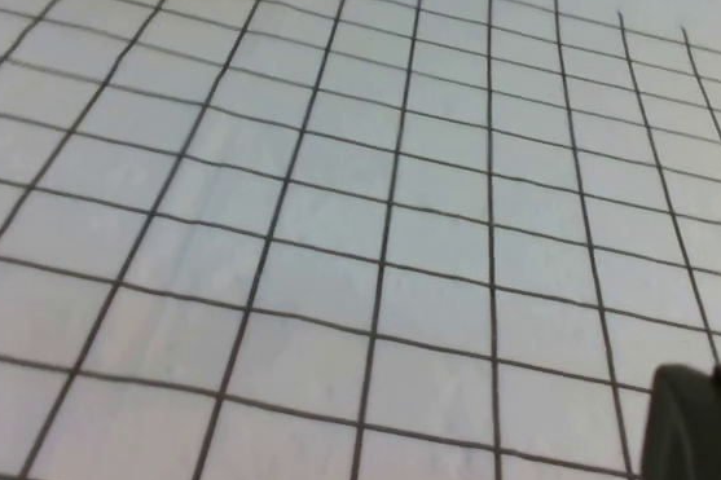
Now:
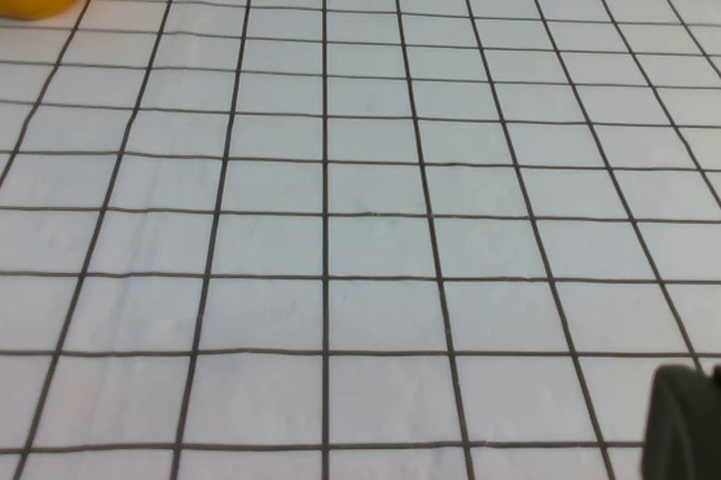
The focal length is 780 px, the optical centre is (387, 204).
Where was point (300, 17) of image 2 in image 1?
[394, 11]
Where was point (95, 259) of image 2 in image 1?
[166, 201]
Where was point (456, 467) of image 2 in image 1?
[485, 470]
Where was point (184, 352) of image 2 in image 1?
[238, 307]
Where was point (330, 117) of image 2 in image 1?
[409, 111]
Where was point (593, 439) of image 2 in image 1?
[623, 469]
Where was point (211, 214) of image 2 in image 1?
[281, 180]
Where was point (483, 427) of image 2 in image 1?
[516, 437]
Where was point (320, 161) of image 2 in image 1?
[392, 151]
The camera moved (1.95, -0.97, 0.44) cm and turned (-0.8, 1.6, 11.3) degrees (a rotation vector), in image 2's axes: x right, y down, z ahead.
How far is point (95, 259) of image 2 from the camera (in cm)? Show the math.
Same point in image 1: (166, 201)
Lens distortion: small
With the camera's turn undone = (166, 201) rotated by (0.8, -1.6, -11.3) degrees = (145, 236)
Disparity in x = 145 - 95 = 50 px
Pixels from centre = 145 - 387 = -242 px
Depth = (focal length × move right - pixels from centre × move ahead) / disparity = (780 × 1.95 - (-242) × 0.44) / 50 = (1521 - (-106.48)) / 50 = 1627.48 / 50 = 32.5 cm
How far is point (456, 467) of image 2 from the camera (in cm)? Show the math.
Same point in image 1: (485, 470)
Lens distortion: small
With the camera's turn undone = (485, 470) rotated by (0.8, -1.6, -11.3) degrees = (511, 435)
Disparity in x = 511 - 456 = 55 px
Pixels from centre = 511 - 387 = 124 px
Depth = (focal length × move right - pixels from centre × move ahead) / disparity = (780 × 1.95 - 124 × 0.44) / 55 = (1521 - 54.56) / 55 = 1466.44 / 55 = 26.7 cm
